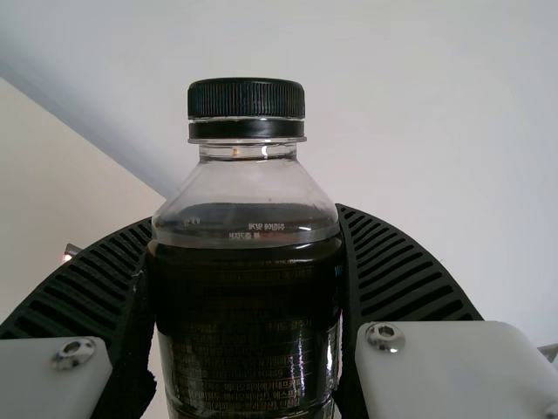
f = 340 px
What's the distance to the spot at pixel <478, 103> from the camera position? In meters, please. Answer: 0.651 meters, roughly.
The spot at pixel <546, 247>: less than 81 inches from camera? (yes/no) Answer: yes
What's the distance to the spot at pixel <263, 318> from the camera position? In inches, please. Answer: Approximately 3.5 inches.
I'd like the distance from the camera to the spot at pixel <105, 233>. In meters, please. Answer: About 0.551 meters.
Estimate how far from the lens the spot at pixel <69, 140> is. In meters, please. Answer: About 0.547 meters from the camera.
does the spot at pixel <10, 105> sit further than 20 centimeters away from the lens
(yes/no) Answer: yes
